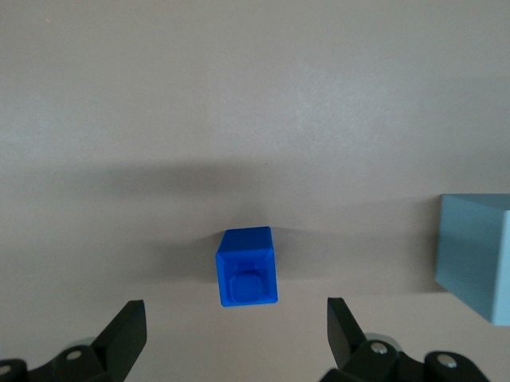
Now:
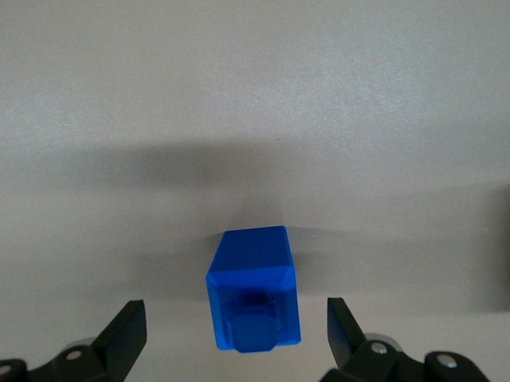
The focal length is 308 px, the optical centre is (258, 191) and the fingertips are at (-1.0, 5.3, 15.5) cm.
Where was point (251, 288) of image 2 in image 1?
[245, 262]
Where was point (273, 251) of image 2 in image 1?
[261, 240]
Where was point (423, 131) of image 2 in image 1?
[368, 161]
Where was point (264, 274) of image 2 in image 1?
[254, 254]
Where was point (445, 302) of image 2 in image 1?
[386, 284]
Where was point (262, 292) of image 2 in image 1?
[253, 266]
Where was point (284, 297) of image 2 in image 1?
[266, 271]
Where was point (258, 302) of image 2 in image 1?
[250, 271]
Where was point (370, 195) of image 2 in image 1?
[332, 205]
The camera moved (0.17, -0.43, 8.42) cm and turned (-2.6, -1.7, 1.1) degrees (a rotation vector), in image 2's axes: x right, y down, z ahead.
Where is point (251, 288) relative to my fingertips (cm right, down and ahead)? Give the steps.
Same point in image 1: (245, 262)
Lens distortion: small
Without the rotation = (245, 262) rotated by (2.6, 1.7, -1.1) degrees = (255, 248)
Parallax in y = 248 − 288 = -40 px
Pixels from centre = 248 − 191 = 57 px
Depth = (focal length × move down − pixels from centre × move ahead) / parallax = (308 × (-0.43) − 57 × 8.42) / (-40) = (-132.44 − 479.94) / (-40) = -612.38 / (-40) = 15.3 cm
Right of the camera = (x − centre x) × depth / focal length = (251 − 258) × 15.3 / 308 = -0.3 cm
Down from the camera = (y − centre y) × depth / focal length = (288 − 191) × 15.3 / 308 = 4.8 cm
Offset = (right, down, depth) − fingertips = (-0.3, 4.8, 15.3) − (-1.0, 5.3, 15.5) = (0.7, -0.5, -0.2) cm
If I closed now, would that point be between the fingertips? yes
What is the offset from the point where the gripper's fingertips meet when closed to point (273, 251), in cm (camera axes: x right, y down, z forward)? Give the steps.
Same point in image 1: (261, 240)
Lens distortion: small
Without the rotation = (261, 240) rotated by (2.6, 1.7, -1.1) degrees = (271, 226)
Parallax in y = 226 − 251 = -25 px
Pixels from centre = 226 − 191 = 35 px
Depth = (focal length × move down − pixels from centre × move ahead) / parallax = (308 × (-0.43) − 35 × 8.42) / (-25) = (-132.44 − 294.7) / (-25) = -427.14 / (-25) = 17.1 cm
Right of the camera = (x − centre x) × depth / focal length = (273 − 258) × 17.1 / 308 = 0.8 cm
Down from the camera = (y − centre y) × depth / focal length = (251 − 191) × 17.1 / 308 = 3.3 cm
Offset = (right, down, depth) − fingertips = (0.8, 3.3, 17.1) − (-1.0, 5.3, 15.5) = (1.8, -2.0, 1.6) cm
If I closed now, would that point be between the fingertips? no
